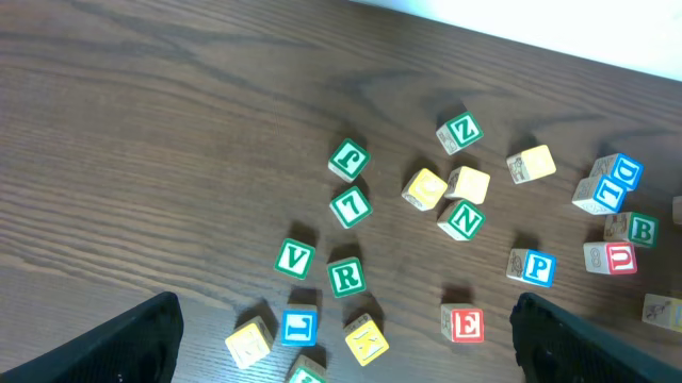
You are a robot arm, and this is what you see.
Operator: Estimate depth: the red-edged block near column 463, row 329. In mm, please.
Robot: 320 millimeters.
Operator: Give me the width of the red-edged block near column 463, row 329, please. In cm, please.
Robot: 3.8 centimeters.
